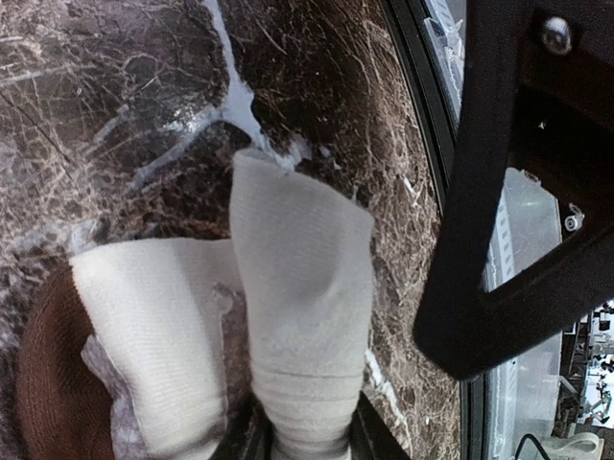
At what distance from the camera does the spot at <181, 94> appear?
That's 8.9 cm.

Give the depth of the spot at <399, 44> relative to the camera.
Its depth is about 17.0 cm.

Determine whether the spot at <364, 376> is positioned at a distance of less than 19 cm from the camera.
Yes.

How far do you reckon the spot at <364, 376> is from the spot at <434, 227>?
They're about 8.8 cm apart.

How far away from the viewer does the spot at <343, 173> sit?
Looks like 12.8 cm.

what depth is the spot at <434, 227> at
It's about 16.9 cm away.

